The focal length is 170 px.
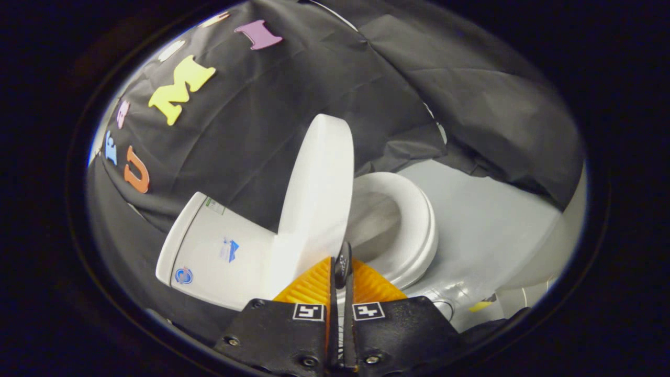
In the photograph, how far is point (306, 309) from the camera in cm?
6.2

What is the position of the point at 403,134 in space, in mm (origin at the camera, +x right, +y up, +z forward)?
(303, 303, 728)

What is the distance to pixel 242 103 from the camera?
51.0 centimetres

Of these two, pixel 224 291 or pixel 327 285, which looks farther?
pixel 224 291

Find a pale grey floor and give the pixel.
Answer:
[487,225]

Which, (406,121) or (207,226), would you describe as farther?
(406,121)

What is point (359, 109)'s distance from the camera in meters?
0.64

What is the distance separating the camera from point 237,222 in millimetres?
467

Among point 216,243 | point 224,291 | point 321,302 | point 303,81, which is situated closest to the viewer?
point 321,302

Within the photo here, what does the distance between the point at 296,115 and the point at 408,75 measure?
0.48 meters

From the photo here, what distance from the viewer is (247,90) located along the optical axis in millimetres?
479

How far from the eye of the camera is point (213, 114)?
0.49m

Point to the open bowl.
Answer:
[374, 223]

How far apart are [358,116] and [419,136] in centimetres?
30.3

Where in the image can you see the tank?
(210, 251)

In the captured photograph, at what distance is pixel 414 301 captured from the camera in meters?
0.06

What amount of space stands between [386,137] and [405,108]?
0.661 ft

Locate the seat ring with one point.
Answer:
[419,225]

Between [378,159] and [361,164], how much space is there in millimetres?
96

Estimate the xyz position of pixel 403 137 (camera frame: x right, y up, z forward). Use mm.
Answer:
(305, 288, 737)

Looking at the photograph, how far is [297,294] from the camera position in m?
0.08

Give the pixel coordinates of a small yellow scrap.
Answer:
[480, 306]
